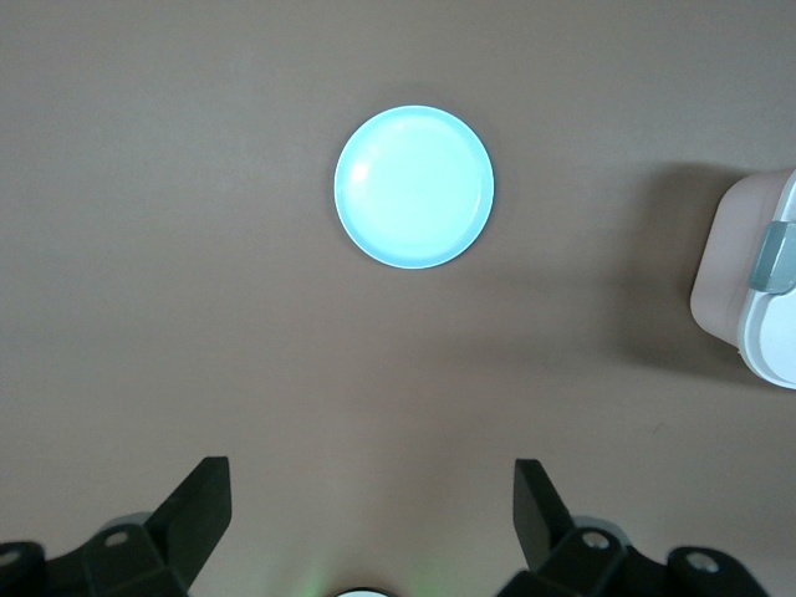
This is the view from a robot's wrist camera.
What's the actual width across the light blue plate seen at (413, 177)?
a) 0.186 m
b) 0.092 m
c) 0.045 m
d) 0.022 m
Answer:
a
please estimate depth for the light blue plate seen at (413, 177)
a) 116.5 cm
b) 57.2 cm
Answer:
b
